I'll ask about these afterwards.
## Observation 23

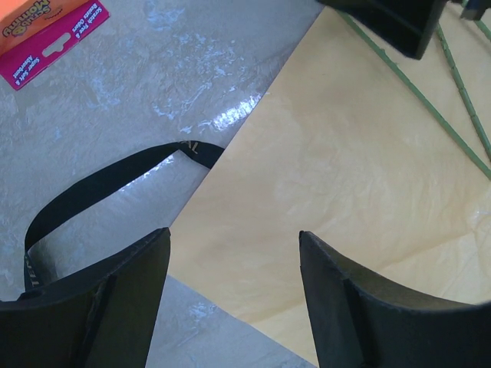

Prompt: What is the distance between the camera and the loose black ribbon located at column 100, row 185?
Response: 258 millimetres.

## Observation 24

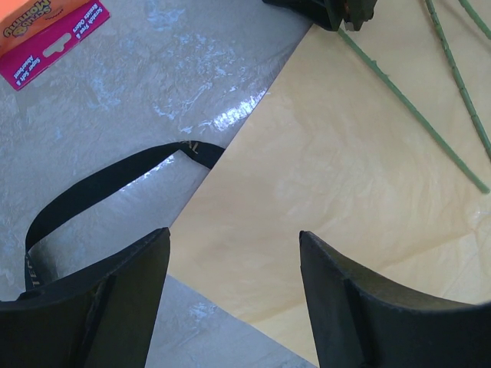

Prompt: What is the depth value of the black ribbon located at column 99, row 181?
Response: 258 millimetres.

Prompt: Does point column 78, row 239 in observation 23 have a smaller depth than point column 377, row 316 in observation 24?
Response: No.

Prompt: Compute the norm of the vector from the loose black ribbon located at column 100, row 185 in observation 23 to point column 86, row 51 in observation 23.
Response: 113 millimetres.

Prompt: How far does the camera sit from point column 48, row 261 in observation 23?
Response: 262 millimetres.

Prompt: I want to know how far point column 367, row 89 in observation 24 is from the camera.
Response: 278 millimetres.

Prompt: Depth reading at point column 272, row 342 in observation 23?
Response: 295 millimetres.

